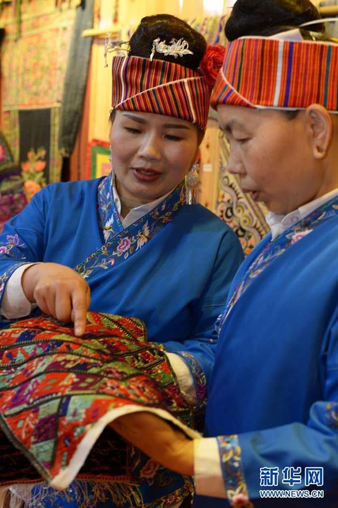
Prompt: Do you know how wide the earring @ (192, 184) is?
[A] 0.01 m [B] 0.02 m
Response: [B] 0.02 m

Prompt: I need the length of the earring @ (192, 184).
[A] 0.07 m [B] 0.01 m [C] 0.04 m [D] 0.02 m
Response: [A] 0.07 m

Prompt: Could you work out the distance between the earring @ (192, 184) and the hair pin @ (170, 48)?
[A] 0.25 m [B] 0.16 m [C] 0.10 m
Response: [A] 0.25 m

